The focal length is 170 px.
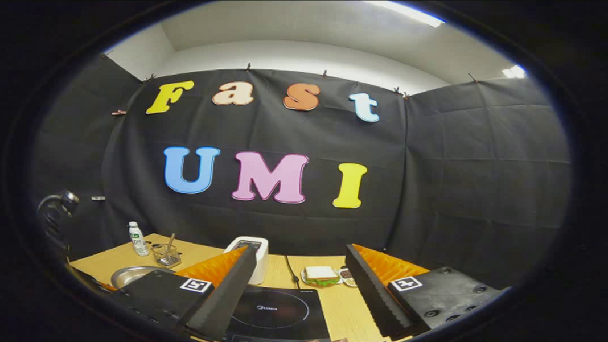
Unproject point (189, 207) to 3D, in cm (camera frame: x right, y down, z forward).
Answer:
(-62.5, 20.7, 76.5)

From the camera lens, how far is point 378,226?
0.873 metres

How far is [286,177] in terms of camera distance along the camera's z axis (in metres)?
0.829

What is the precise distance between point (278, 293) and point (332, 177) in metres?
0.644

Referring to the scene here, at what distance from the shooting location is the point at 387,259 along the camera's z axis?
95mm

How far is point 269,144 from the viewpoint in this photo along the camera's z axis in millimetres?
836

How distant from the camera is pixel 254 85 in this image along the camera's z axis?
0.858m

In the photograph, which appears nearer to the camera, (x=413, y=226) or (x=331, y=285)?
(x=331, y=285)

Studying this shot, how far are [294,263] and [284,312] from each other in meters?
0.364

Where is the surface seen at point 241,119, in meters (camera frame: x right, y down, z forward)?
(-0.328, -0.316, 0.832)

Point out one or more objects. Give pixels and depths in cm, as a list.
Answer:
- cooktop [276, 314]: 27.4 cm

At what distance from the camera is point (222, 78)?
2.694 feet

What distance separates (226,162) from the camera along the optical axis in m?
0.809

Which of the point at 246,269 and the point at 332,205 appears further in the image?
the point at 332,205

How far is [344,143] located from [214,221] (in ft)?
2.724

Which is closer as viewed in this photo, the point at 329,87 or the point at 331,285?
the point at 331,285

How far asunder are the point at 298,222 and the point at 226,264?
29.98 inches

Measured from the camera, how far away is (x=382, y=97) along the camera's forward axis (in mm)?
932
